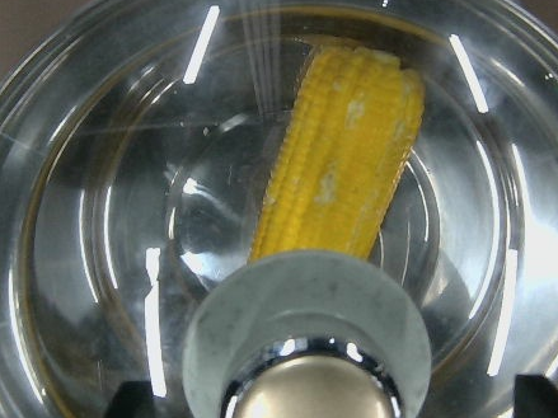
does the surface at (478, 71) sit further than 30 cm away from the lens No.
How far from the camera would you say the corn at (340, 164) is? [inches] 8.9 in or so.
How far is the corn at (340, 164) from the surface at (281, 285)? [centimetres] That's roughly 8.0 cm.
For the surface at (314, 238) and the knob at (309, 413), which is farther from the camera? Farther: the surface at (314, 238)
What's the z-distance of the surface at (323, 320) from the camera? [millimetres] Approximately 151 mm.
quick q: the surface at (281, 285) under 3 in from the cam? No.
